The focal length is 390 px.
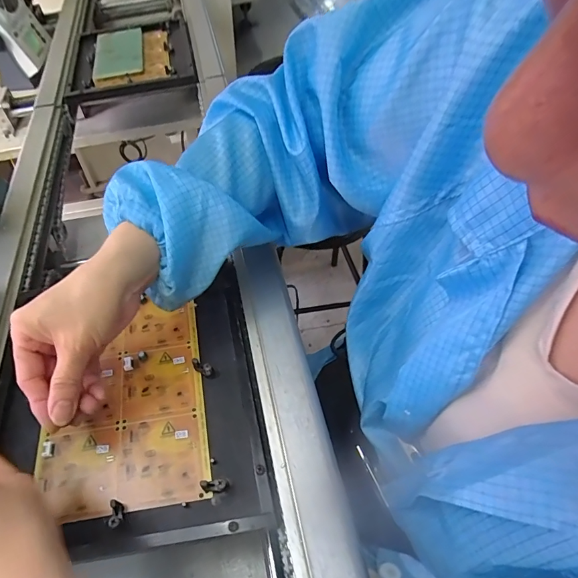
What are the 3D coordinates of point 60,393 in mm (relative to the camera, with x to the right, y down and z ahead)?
(-166, 76, 253)

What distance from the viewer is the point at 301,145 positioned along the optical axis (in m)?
0.328

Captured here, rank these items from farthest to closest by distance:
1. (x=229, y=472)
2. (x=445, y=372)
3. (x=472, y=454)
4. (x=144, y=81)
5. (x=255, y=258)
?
(x=144, y=81)
(x=255, y=258)
(x=229, y=472)
(x=445, y=372)
(x=472, y=454)

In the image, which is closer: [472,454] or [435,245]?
[472,454]

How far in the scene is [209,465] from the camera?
0.285 meters

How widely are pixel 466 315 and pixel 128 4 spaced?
1.343 m

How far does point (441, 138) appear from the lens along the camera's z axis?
0.845 ft

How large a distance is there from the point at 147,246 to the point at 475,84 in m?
0.225

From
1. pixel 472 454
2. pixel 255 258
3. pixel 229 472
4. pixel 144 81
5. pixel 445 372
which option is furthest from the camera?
pixel 144 81

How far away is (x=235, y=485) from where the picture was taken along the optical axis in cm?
28.0

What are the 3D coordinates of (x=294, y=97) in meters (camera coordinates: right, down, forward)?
(0.000, -0.144, 0.322)

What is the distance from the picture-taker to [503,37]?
0.229 metres

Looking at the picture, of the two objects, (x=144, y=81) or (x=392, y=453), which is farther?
(x=144, y=81)

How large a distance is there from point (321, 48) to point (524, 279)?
0.681 ft

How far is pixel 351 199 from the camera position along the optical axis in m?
0.330

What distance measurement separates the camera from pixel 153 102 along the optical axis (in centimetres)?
86.9

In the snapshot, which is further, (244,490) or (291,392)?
(291,392)

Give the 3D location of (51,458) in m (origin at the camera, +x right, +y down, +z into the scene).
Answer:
(-0.197, 0.140, 0.281)

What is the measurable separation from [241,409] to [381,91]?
0.256m

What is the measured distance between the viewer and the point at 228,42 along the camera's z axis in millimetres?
1645

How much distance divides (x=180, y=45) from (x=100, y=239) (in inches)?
17.21

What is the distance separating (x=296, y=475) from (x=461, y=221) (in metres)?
0.202

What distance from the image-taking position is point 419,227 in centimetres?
29.9
